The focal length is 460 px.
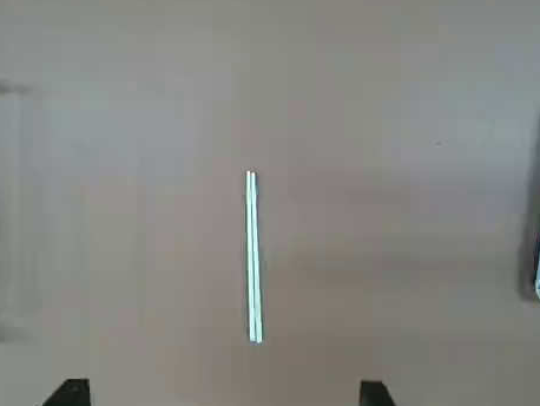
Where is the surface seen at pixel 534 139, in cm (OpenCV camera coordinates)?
(34.0, -8.0, 60.6)

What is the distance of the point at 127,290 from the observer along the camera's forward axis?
595 millimetres

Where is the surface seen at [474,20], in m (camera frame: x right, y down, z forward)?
(0.250, -0.222, 0.587)

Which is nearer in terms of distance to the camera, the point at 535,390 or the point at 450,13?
the point at 450,13

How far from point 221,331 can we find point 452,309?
0.317m

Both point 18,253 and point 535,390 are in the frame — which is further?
point 535,390

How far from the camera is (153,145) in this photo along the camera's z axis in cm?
57.8

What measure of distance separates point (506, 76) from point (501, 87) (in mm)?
15

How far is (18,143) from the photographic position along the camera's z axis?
568 millimetres

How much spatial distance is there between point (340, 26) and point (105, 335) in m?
0.500

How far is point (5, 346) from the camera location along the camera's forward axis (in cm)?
59.2

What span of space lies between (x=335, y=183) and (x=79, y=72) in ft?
1.138

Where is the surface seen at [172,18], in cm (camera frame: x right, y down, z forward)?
(-11.8, -22.2, 56.5)

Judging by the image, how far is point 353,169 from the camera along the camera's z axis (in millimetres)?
596

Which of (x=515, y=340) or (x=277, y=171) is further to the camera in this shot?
(x=515, y=340)

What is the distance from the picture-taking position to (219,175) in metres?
0.587

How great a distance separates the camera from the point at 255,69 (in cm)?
57.7

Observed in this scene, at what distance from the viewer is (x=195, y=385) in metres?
0.613

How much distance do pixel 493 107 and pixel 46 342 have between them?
2.176ft

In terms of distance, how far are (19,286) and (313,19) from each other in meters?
0.508

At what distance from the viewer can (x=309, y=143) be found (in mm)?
590
